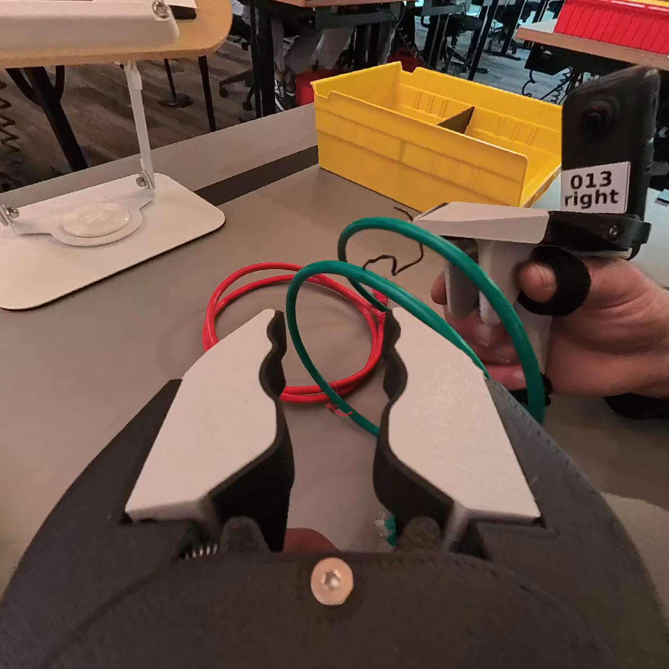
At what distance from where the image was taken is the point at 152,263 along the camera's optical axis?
342 mm

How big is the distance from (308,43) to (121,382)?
122.91 inches

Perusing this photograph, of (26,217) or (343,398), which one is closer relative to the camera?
(343,398)

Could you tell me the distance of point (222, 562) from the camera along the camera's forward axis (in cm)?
5.0

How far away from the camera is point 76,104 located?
8.168 feet

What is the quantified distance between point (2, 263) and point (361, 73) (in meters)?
0.488

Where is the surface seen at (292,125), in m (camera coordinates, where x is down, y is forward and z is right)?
(-0.366, 0.616, -0.074)

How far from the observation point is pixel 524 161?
0.338 m

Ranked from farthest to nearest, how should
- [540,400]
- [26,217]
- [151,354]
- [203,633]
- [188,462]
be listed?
[26,217], [151,354], [540,400], [188,462], [203,633]

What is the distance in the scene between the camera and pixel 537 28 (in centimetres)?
134.9

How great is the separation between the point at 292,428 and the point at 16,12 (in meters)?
0.315

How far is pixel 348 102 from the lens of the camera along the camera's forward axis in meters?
0.419

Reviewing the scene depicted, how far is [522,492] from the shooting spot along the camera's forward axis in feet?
0.209

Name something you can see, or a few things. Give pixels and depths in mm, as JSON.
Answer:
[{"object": "counter", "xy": [101, 353], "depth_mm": 268}]

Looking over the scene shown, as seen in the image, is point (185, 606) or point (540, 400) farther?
point (540, 400)

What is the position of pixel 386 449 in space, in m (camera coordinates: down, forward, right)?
(0.024, 0.072, 0.011)

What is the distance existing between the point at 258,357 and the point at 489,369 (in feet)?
0.573

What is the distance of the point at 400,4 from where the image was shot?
2.469 metres
